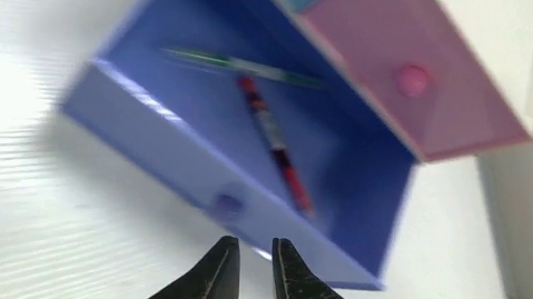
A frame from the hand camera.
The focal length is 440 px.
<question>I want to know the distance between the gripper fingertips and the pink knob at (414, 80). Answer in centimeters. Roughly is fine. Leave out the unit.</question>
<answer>17</answer>
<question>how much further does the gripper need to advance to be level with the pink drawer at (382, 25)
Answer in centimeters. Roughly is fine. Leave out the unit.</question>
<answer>15</answer>
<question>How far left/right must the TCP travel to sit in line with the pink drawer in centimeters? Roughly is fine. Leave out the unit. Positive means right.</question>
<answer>7</answer>
